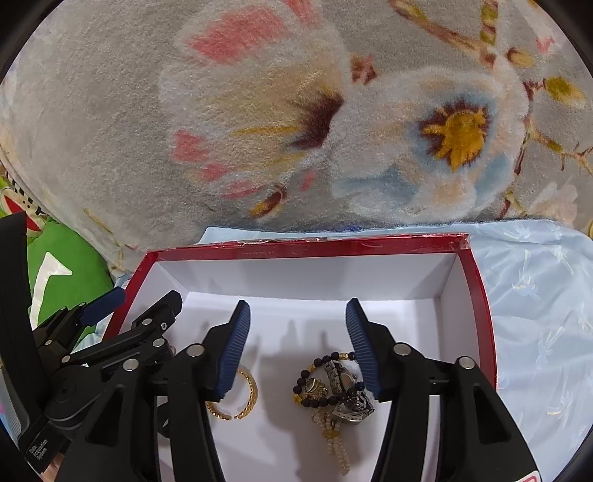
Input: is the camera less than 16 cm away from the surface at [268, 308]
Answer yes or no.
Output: No.
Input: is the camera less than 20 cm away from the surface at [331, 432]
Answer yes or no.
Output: Yes.
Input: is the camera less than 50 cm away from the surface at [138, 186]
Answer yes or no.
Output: Yes.
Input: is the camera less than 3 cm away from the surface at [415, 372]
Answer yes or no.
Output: No.
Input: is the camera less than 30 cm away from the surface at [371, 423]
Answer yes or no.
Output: Yes.
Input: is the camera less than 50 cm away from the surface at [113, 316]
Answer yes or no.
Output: Yes.
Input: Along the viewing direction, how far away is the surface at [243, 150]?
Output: 18.2 cm.
